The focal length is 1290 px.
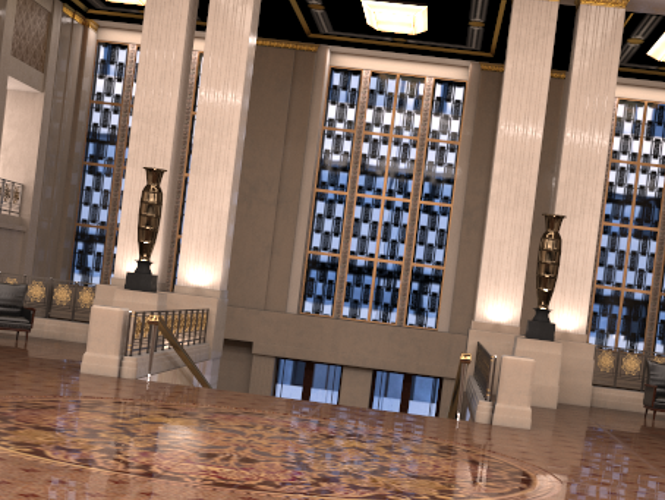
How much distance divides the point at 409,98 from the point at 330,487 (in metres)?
19.6

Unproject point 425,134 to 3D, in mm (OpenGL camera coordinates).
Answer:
(1991, 2459, -27679)

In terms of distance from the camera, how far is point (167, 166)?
20.6 metres

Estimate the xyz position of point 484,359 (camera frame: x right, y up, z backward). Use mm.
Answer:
(1979, -1437, -16744)

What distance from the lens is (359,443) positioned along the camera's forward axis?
1156 cm

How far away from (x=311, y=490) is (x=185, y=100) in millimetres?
13435

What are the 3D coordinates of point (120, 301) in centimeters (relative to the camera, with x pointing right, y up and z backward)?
(-310, -76, -1900)

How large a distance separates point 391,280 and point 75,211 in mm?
7019

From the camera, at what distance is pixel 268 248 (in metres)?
27.2

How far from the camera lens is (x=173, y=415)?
1204cm

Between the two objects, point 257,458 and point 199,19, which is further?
point 199,19

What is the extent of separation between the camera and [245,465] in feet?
30.8

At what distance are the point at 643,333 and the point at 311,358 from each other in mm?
7064

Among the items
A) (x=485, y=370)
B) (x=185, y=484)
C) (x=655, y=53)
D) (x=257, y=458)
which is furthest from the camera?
(x=655, y=53)

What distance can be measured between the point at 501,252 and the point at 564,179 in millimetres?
1499

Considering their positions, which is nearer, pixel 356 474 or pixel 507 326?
pixel 356 474

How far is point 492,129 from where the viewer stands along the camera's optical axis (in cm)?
2696

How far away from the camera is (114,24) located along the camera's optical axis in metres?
27.9

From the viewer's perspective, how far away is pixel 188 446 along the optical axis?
10.1 m

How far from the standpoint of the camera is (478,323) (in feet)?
66.1

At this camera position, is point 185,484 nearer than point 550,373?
Yes

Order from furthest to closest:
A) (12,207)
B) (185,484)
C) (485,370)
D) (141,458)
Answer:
(12,207), (485,370), (141,458), (185,484)

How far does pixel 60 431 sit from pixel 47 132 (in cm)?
1696
